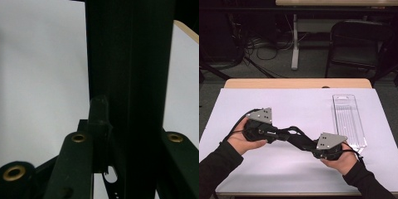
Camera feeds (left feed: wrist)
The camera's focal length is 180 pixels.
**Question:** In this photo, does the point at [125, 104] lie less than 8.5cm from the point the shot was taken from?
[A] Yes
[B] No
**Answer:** A

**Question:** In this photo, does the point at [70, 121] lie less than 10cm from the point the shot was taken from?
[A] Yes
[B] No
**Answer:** B

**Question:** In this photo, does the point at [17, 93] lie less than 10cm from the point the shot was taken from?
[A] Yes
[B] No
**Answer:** B

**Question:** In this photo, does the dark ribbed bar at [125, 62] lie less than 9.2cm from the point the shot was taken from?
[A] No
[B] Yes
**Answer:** B

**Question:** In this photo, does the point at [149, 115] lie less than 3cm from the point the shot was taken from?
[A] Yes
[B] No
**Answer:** B

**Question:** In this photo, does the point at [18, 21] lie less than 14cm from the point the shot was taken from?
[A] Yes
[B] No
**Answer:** B

